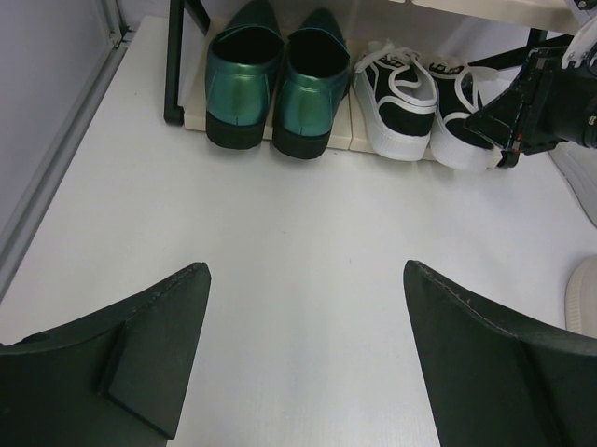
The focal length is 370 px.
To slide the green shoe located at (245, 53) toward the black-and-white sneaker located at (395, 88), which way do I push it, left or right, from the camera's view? Right.
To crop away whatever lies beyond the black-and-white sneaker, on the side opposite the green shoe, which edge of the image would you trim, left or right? Right.
